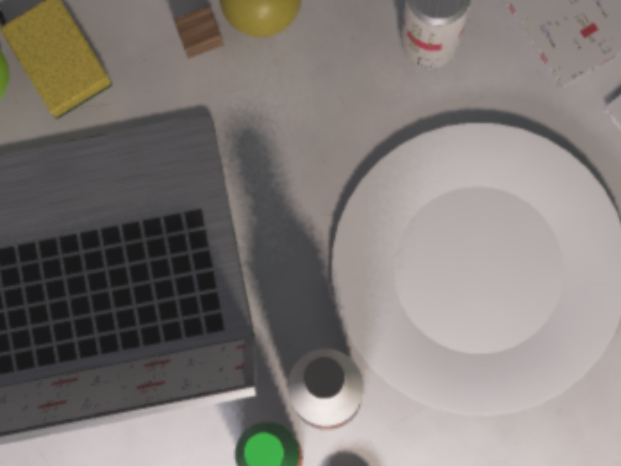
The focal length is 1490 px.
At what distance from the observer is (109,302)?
1.317 m

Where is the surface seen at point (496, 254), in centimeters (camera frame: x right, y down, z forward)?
(16.5, 1.9, 132.6)

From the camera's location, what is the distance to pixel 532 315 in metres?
1.316

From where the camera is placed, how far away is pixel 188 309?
1.315m

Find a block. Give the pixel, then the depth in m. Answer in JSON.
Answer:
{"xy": [198, 33], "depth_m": 1.345}

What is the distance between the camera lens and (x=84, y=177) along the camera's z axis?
1338mm

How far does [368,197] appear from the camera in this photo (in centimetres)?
132.7

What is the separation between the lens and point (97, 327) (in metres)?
1.314

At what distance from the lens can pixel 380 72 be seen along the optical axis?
136.1cm

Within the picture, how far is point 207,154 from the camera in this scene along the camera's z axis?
1340 millimetres

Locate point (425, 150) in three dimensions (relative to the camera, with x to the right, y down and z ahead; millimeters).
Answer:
(102, -73, 1333)

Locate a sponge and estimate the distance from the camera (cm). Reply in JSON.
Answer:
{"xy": [56, 56], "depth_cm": 134.4}

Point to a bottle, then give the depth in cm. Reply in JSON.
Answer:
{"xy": [268, 454], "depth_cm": 114.4}
